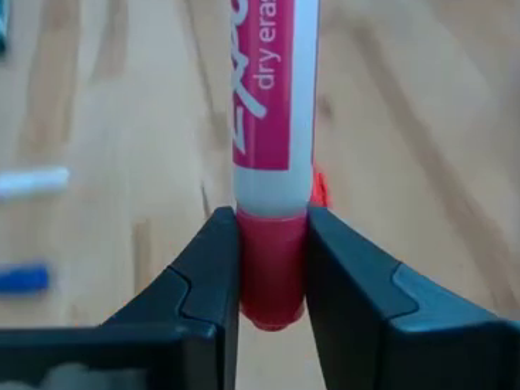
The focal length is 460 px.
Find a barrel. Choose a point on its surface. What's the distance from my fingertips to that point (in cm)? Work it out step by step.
Where the fingertips would meet: pixel (278, 232), depth ≈ 10.9 cm
Barrel: pixel (275, 30), depth ≈ 8.2 cm
Ahead = object depth - fingertip depth = 8.2 - 10.9 = -2.7 cm
Right of the fingertips ≈ -0.3 cm
Down from the fingertips ≈ -4.0 cm
Distance = √(ahead² + right² + down²) = √((-2.7)² + (-0.3)² + (-4.0)²) = 4.8 cm
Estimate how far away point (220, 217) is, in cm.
9.8
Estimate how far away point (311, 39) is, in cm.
8.5
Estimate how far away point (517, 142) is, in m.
0.243
